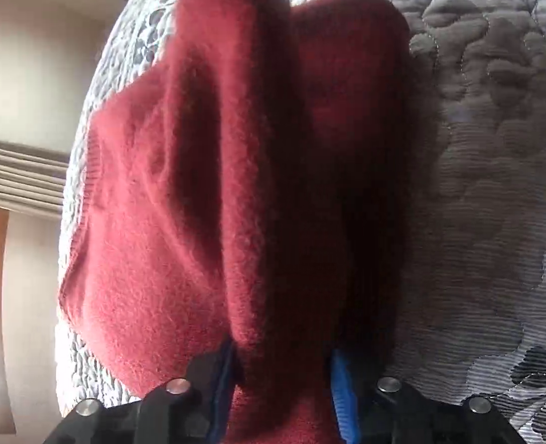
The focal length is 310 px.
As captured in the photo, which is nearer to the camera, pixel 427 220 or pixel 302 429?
pixel 302 429

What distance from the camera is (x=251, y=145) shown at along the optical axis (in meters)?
0.094

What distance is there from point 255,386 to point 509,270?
12.4cm

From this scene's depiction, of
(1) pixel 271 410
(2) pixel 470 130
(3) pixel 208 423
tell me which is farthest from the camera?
(2) pixel 470 130

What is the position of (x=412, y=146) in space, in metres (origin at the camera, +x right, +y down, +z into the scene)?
(0.074, -0.042, 0.150)

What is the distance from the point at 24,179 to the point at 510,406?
1.812 metres

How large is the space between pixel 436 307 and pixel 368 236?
52mm

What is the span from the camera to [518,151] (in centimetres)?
11.4

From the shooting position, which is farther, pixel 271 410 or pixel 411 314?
pixel 411 314

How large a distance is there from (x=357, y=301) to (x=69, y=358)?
1.306 ft

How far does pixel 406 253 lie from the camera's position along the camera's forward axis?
0.145 metres

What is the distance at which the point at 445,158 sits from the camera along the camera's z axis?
0.138m

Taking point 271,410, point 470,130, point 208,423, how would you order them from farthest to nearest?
point 470,130, point 271,410, point 208,423

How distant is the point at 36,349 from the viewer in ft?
4.286

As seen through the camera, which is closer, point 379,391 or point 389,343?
point 379,391

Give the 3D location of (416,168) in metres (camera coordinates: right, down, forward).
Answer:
(0.075, -0.029, 0.148)

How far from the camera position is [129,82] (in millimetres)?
283

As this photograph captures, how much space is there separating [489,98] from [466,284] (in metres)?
0.100

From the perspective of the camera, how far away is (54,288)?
4.700 feet

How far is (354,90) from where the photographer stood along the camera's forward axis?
135 mm

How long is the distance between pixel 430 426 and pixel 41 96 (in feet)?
6.574

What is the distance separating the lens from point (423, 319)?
0.135 metres

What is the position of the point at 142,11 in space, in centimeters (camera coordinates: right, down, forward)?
(-16.7, -27.3, 29.9)
